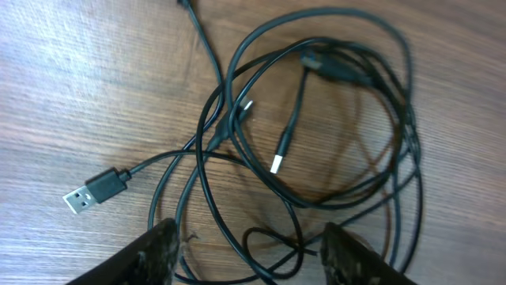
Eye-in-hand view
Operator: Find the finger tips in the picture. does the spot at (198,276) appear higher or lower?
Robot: In the picture, the spot at (198,276) appears lower than the finger tips.
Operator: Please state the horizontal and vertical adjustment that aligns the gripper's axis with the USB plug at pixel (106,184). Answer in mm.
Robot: The gripper should go 92 millimetres left and 22 millimetres down.
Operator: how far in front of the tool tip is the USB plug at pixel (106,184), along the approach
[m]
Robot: Around 0.061 metres forward.
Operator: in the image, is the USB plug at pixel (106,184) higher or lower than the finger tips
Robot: In the image, the USB plug at pixel (106,184) appears higher than the finger tips.
